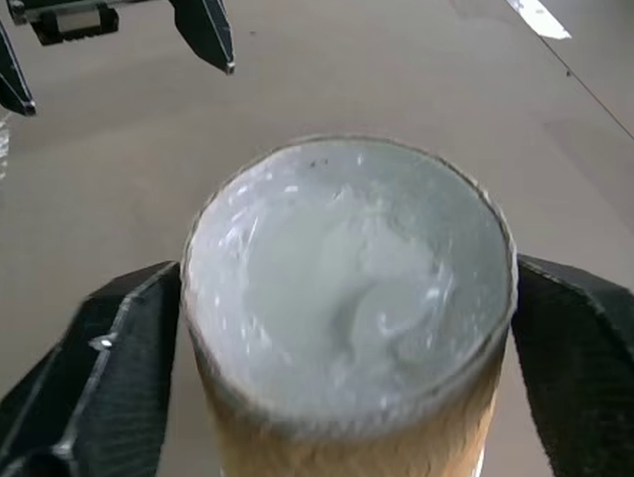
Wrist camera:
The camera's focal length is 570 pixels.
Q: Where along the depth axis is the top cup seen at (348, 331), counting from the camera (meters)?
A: 0.086 m
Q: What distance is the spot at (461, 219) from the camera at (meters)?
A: 0.095 m
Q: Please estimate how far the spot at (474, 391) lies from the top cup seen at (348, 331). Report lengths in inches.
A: 0.8 in
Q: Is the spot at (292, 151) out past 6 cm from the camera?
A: yep
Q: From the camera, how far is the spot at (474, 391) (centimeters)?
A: 8.4 cm
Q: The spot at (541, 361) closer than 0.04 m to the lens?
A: nope
